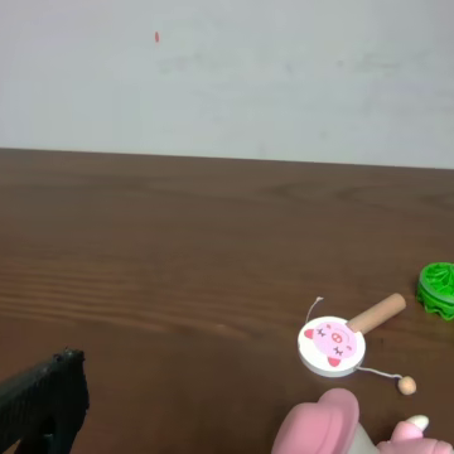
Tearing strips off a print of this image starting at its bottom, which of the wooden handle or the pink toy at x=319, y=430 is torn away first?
the pink toy
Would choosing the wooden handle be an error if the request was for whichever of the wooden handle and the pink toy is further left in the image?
yes
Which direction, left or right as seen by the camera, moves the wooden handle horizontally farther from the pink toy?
right
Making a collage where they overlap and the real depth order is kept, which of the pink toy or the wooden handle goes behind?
the wooden handle
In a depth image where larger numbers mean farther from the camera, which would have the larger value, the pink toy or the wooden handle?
the wooden handle
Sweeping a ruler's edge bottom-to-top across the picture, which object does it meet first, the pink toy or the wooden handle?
the pink toy
